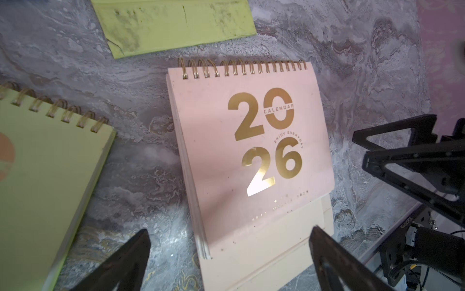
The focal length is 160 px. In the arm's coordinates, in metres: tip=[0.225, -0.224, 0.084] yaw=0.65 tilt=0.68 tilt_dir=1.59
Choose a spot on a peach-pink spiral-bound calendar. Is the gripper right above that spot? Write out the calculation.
Peach-pink spiral-bound calendar: at (247, 108)
Where the gripper would land: (213, 216)
Offset right in the image ≈ 0.031 m
Offset up in the image ≈ 0.080 m
Image right, in the arm's axes = (cos(yaw), sin(yaw)) = (cos(0.65), sin(0.65)) = (0.796, 0.605)
Image up, in the arm's axes = (-sin(yaw), cos(yaw)) = (-0.605, 0.796)
Move = offset right × image right + offset up × image up = 0.031 × (0.796, 0.605) + 0.080 × (-0.605, 0.796) = (-0.024, 0.082) m
Target = tip + move = (0.225, -0.224) + (-0.024, 0.082) = (0.201, -0.142) m
Length of the move = √((-0.024)² + 0.082²) = 0.085 m
Lined up (within 0.02 m)? 0.085 ≥ 0.02, so no
